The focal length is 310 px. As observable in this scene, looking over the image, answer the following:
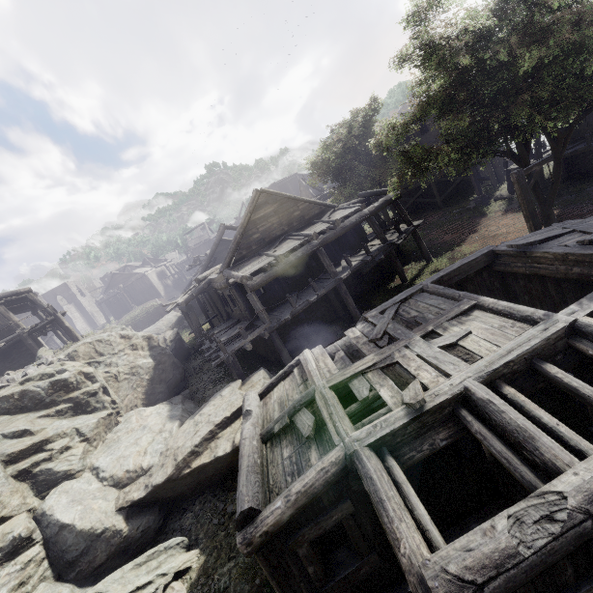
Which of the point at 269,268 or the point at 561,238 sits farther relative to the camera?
the point at 269,268

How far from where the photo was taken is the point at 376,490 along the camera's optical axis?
14.9 feet

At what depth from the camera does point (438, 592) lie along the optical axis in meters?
3.21

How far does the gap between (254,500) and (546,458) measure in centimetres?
454

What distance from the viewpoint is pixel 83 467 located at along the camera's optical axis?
11.4 m

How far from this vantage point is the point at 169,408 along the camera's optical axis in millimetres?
15865

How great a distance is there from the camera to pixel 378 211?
60.3 feet

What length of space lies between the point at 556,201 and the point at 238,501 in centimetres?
2394

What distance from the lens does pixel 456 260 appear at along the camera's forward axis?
18050mm

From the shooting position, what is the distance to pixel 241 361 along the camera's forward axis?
1977 centimetres

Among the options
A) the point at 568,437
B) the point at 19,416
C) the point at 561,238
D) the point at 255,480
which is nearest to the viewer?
the point at 568,437

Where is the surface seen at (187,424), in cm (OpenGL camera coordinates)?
(-425, -500, -1213)

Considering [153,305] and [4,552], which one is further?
[153,305]

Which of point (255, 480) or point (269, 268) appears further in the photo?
point (269, 268)

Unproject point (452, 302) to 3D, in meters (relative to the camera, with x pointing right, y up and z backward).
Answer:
(4.11, -0.16, -8.12)

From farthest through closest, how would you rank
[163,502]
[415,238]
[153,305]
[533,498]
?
[153,305] > [415,238] > [163,502] > [533,498]

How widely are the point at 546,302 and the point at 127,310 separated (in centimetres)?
6269

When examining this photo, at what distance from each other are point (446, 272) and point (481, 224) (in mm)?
15165

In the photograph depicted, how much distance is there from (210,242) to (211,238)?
7.80ft

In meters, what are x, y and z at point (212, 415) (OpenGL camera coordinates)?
(-3.07, -4.38, -11.40)

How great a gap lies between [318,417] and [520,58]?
15381 millimetres

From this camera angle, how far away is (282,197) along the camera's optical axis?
60.0 ft

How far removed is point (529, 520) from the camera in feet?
11.0
